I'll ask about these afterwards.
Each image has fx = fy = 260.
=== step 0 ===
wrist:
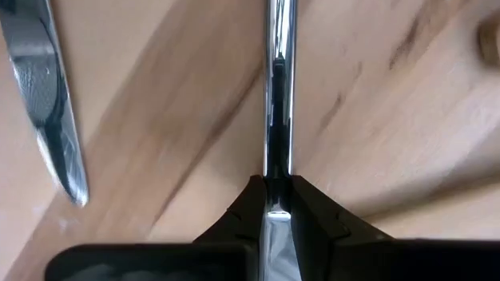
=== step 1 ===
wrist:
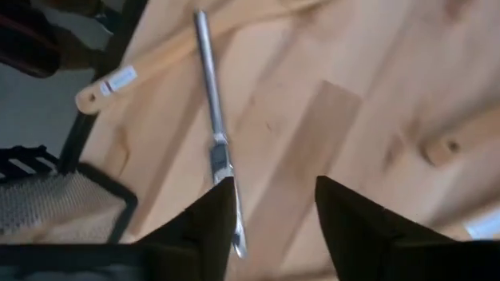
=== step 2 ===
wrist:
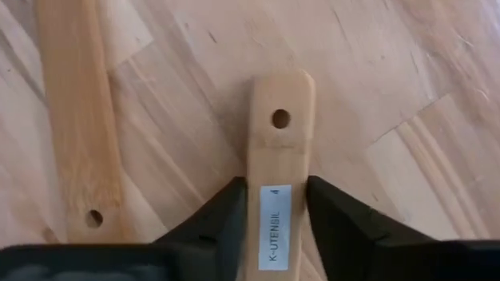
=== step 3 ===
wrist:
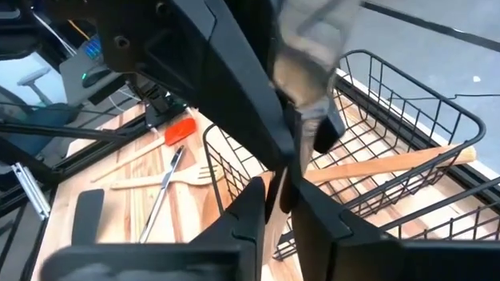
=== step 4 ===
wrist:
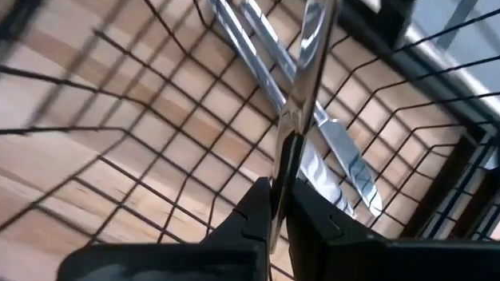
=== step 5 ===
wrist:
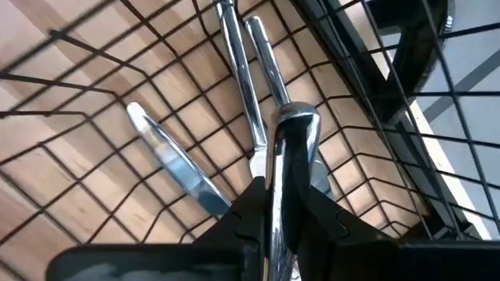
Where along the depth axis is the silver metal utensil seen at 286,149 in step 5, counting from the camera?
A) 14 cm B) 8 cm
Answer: B
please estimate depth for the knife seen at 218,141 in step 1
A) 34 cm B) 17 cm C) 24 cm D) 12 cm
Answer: C
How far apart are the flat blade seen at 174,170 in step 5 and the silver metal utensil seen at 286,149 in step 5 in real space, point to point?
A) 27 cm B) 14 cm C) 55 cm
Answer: B
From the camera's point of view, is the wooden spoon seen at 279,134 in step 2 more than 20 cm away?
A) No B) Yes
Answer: A
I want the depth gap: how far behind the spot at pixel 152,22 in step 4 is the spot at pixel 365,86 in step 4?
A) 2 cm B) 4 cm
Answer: B
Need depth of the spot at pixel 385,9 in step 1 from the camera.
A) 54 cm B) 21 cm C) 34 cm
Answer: B
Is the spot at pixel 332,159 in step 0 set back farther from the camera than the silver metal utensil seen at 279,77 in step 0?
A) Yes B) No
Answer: A
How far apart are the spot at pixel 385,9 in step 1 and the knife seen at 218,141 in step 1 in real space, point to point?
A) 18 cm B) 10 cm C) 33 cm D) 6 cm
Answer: A
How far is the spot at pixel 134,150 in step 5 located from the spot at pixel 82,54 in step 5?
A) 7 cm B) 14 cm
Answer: A
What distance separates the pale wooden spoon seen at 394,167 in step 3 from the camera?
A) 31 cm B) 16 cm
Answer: A
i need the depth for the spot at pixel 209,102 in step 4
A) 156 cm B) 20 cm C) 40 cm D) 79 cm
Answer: B
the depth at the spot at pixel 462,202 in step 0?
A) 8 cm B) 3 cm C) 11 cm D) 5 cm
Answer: C
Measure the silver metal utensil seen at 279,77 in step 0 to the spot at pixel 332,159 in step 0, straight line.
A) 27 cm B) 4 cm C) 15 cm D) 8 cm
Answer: B
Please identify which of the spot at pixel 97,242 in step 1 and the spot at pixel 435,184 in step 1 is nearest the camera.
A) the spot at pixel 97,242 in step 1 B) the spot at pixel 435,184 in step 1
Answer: B
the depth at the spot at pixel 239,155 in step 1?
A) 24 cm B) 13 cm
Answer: A
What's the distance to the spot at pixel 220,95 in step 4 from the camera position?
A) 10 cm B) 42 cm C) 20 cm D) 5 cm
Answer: C
